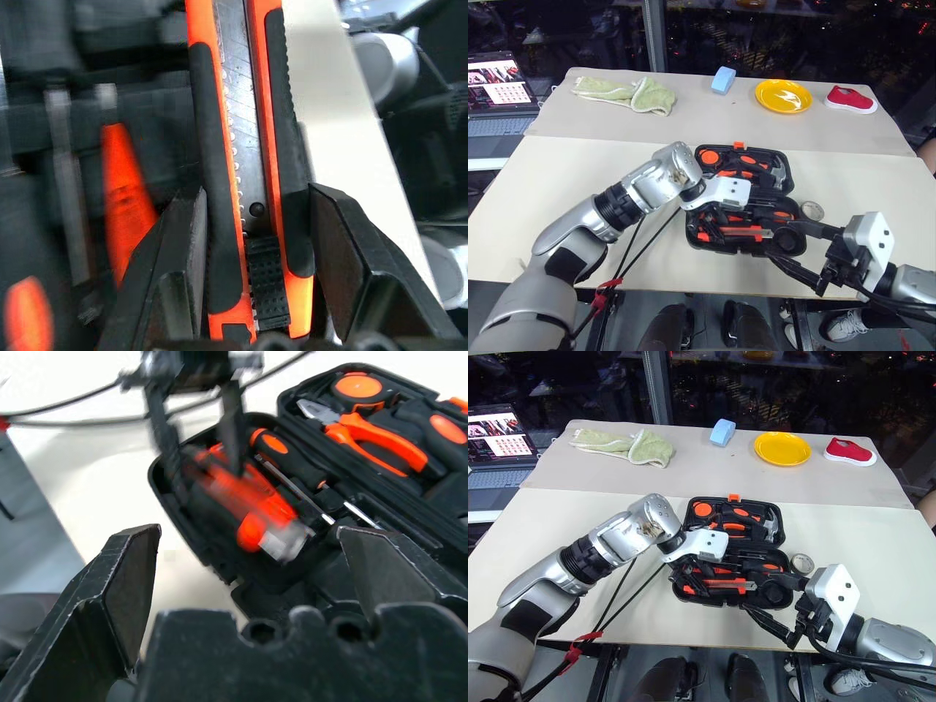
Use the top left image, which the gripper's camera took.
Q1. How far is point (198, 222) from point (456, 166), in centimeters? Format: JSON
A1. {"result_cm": 26.2}

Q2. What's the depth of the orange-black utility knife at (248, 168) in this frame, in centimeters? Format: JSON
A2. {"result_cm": 10.2}

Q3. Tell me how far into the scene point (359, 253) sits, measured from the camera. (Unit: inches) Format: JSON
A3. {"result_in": 2.5}

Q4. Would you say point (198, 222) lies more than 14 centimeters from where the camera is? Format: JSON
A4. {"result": false}

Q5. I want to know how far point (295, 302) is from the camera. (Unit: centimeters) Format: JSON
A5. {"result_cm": 9.6}

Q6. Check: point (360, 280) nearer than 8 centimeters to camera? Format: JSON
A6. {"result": true}

